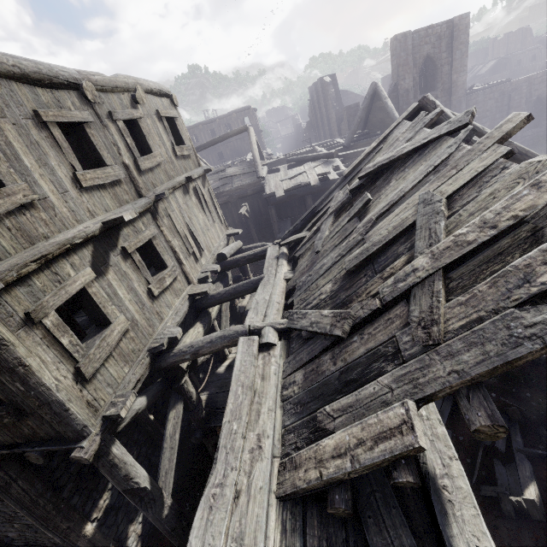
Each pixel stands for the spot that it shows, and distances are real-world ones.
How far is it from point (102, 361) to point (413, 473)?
4973 millimetres

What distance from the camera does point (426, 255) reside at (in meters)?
3.23

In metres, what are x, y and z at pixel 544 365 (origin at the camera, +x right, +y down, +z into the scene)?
(8.96, 3.04, 9.06)

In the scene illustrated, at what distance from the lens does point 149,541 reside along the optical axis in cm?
752

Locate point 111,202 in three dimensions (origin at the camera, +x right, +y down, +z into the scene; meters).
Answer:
(-3.63, -1.58, 6.13)

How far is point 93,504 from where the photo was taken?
20.8ft

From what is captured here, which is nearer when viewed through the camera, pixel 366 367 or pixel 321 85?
pixel 366 367

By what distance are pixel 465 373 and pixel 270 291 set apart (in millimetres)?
4848

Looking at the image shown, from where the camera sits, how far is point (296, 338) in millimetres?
4914

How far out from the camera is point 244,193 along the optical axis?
59.5 feet

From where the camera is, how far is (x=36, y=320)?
13.3ft

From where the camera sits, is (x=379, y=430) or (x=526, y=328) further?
(x=379, y=430)

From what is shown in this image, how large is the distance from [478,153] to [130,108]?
8.20m

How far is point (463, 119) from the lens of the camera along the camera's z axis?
455 cm

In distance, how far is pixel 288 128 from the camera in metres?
58.8

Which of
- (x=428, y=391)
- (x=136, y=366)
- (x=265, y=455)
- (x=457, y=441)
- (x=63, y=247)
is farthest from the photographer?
(x=457, y=441)

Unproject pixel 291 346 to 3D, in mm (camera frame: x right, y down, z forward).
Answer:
(326, 1297, 4855)

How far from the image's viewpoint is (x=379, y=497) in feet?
9.05

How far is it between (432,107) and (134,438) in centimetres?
1191

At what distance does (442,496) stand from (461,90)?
3254 centimetres

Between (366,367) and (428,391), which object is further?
(366,367)

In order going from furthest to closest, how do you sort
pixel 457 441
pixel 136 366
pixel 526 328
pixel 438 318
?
pixel 457 441, pixel 136 366, pixel 438 318, pixel 526 328

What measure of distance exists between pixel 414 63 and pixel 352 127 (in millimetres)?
11741
